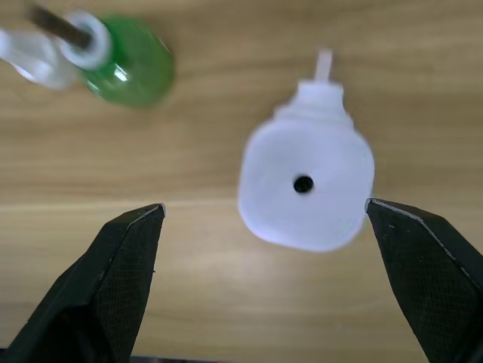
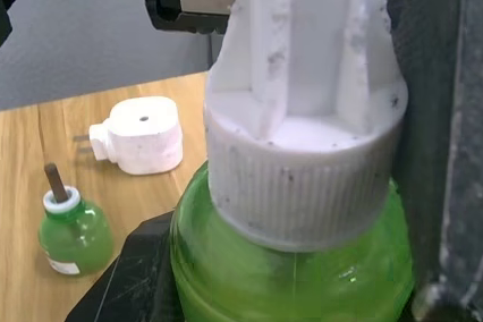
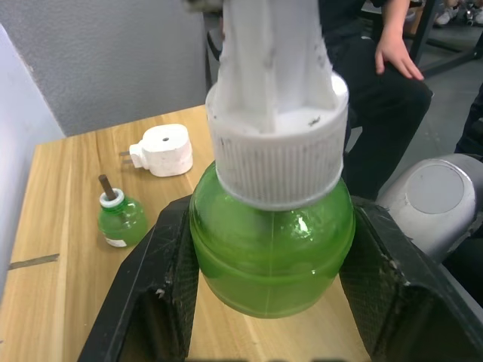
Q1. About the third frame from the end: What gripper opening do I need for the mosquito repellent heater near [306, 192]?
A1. 2.1 inches

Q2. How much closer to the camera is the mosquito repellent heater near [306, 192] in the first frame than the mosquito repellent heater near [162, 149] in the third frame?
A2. 8.6 inches

